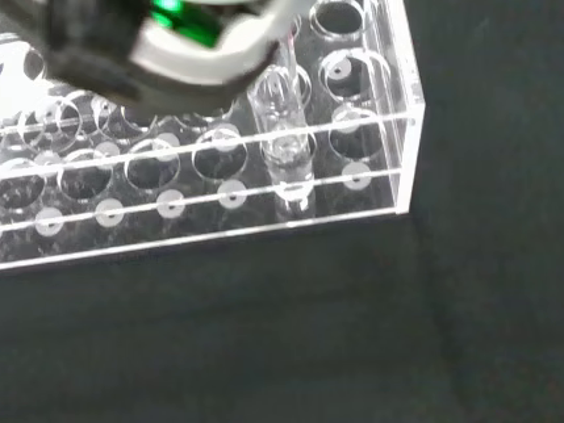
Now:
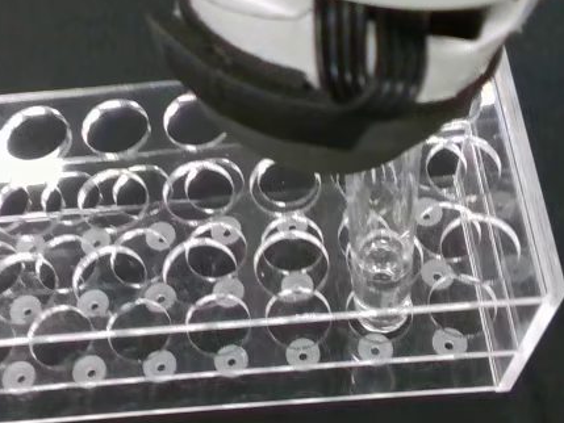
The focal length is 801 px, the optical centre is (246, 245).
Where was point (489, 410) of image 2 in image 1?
[393, 231]
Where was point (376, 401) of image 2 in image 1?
[299, 229]
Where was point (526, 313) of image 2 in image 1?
[403, 131]
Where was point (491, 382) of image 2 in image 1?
[391, 204]
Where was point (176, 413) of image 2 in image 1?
[128, 251]
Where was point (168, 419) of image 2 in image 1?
[122, 256]
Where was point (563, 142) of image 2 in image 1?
out of view
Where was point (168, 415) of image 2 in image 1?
[122, 253]
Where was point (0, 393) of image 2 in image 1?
out of view
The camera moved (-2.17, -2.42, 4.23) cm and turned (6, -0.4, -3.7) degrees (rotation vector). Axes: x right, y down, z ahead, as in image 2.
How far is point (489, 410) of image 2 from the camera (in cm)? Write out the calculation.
Match in image 1: (393, 231)
Lens distortion: small
Without the rotation = (393, 231) rotated by (-6, 0.4, 3.7) degrees = (397, 325)
Shift in x = 397 - 489 = -92 px
Pixels from centre = 397 - 246 = 151 px
Depth = (focal length × move right - pixels from centre × move ahead) / shift = (801 × (-2.17) - 151 × 4.23) / (-92) = (-1738.17 - 638.73) / (-92) = -2376.9 / (-92) = 25.8 cm
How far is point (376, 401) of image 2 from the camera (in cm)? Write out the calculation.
Match in image 1: (299, 229)
Lens distortion: small
Without the rotation = (299, 229) rotated by (-6, 0.4, 3.7) degrees = (303, 317)
Shift in y = 317 - 401 = -84 px
Pixels from centre = 317 - 245 = 72 px
Depth = (focal length × move down - pixels from centre × move ahead) / shift = (801 × (-2.42) - 72 × 4.23) / (-84) = (-1938.42 - 304.56) / (-84) = -2242.98 / (-84) = 26.7 cm
